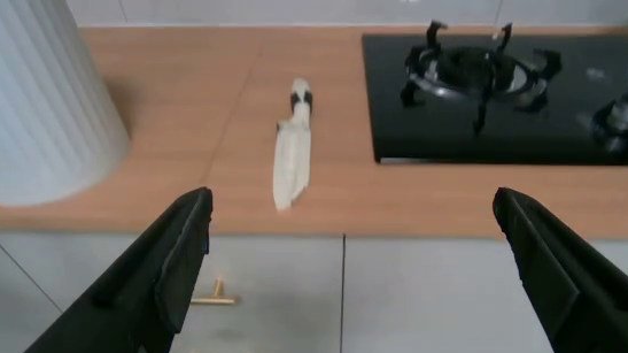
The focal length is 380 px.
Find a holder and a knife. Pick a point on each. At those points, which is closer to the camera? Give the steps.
Holder: pixel (31, 104), depth ≈ 33.5 cm
Knife: pixel (292, 160), depth ≈ 41.5 cm
Compare the depths: 33.5 < 41.5
Closer: holder
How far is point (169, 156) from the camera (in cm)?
44.3
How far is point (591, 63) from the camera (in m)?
0.631
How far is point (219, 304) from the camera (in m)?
0.465
